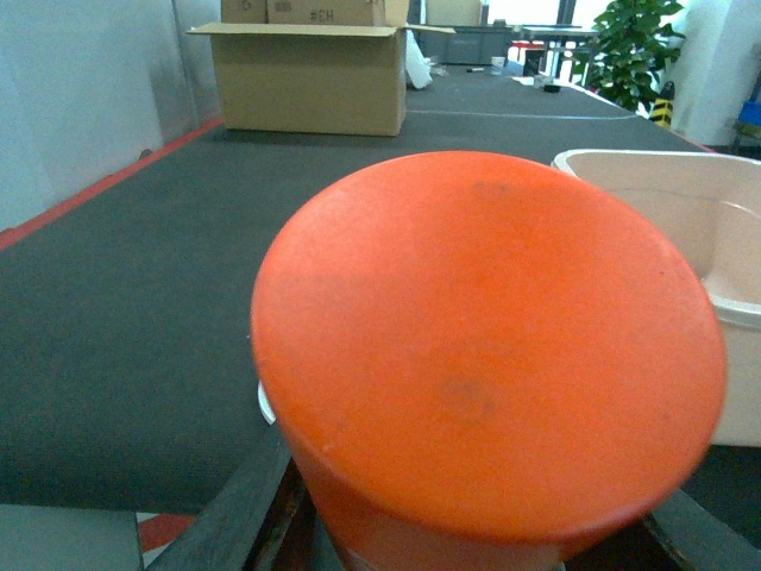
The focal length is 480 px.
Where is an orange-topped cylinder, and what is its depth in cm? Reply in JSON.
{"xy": [490, 350], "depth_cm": 6.0}
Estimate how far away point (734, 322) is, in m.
0.27
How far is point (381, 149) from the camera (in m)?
1.12
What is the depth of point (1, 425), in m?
0.39
